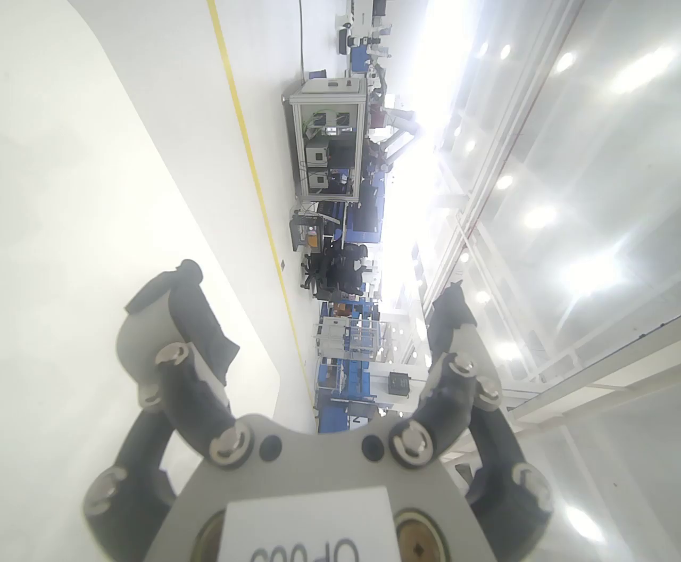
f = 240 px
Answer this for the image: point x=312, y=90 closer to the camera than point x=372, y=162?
Yes.

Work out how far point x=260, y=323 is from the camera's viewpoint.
Point x=260, y=323 sits about 2.46 m away.

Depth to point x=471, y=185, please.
Estimated at 5.73 m.

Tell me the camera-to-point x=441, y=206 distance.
That's 6.16 m.

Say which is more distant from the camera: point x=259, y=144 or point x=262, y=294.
point x=262, y=294

